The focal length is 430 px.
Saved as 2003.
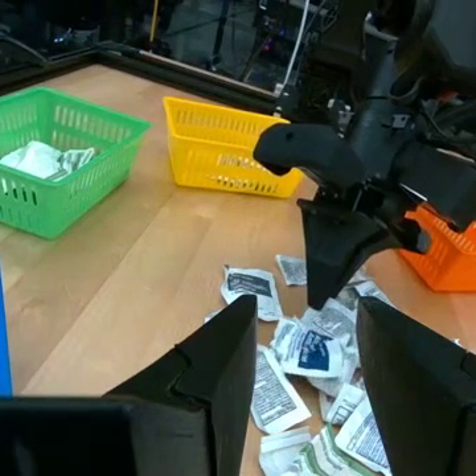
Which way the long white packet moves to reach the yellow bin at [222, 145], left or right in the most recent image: left.
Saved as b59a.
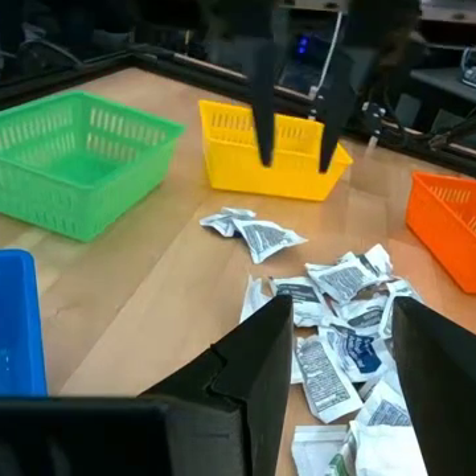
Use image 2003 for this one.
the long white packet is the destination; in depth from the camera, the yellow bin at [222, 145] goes closer
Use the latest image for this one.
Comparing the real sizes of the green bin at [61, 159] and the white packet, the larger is the green bin.
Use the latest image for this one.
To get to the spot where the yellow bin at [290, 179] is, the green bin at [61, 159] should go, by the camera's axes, 8.2 in right, 0.5 in down and 1.9 in forward.
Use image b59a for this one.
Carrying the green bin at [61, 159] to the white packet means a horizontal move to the right in the frame.
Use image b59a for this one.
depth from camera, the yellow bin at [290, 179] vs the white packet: farther
